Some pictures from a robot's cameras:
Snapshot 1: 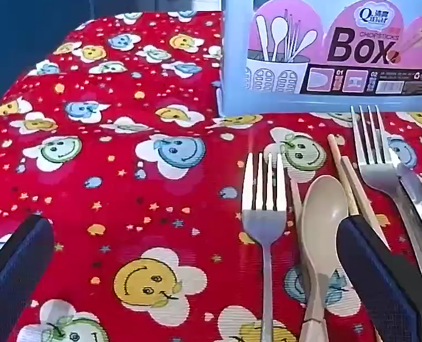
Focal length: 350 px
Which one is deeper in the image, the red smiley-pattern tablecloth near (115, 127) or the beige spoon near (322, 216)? the red smiley-pattern tablecloth
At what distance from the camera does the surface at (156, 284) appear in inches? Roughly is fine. about 6 in
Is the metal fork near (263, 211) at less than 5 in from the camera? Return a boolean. false
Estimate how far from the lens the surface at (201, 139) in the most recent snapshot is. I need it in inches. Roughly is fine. about 8 in
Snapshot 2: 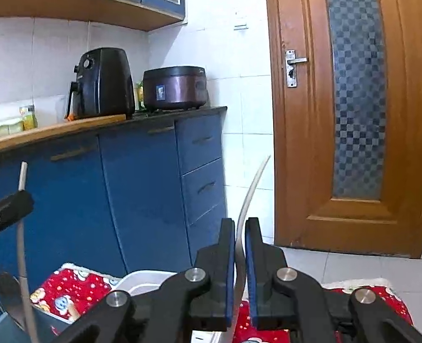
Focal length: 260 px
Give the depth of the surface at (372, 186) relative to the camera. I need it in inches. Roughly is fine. about 42 in
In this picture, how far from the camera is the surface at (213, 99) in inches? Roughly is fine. about 53 in
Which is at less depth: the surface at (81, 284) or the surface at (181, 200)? the surface at (81, 284)
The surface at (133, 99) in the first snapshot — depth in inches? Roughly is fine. about 11 in
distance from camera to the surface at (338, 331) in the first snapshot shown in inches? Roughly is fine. about 5 in
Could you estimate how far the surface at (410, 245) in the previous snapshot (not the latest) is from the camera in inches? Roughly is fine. about 6 in
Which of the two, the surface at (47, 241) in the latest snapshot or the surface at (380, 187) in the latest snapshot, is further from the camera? the surface at (380, 187) in the latest snapshot
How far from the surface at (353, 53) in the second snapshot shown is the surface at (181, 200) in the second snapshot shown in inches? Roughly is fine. about 40 in
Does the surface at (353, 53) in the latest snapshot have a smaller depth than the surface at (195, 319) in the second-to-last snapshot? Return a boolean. false
